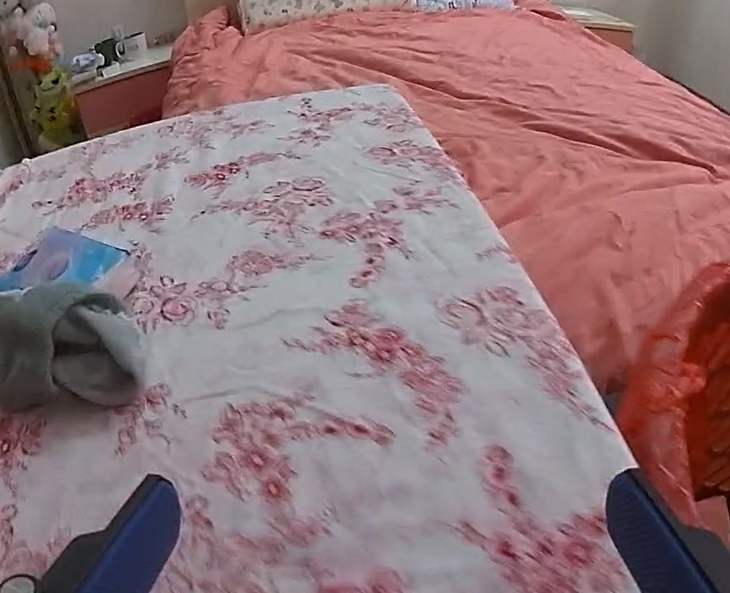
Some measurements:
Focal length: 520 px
(1) Give me the range from the camera to the spot at pixel (x=412, y=129). [meters] Reply in plain English.
Solution: I'd say 0.341 m.
(2) Who's farther from the camera here, the spot at pixel (x=424, y=553) or the spot at pixel (x=101, y=34)? Reply in plain English.
Solution: The spot at pixel (x=101, y=34) is the more distant one.
(3) Which is further into the scene, the spot at pixel (x=243, y=521) or the spot at pixel (x=174, y=112)? Reply in plain English.
Solution: It's the spot at pixel (x=174, y=112).
(4) How far into the scene is the spot at pixel (x=450, y=72), counting from the camera? [meters] Reply in plain English.
Solution: Roughly 1.254 m.
(5) Please report the distance between the lens and the spot at pixel (x=361, y=395). [meters] Reply in plain English.
Solution: 0.177 m from the camera.
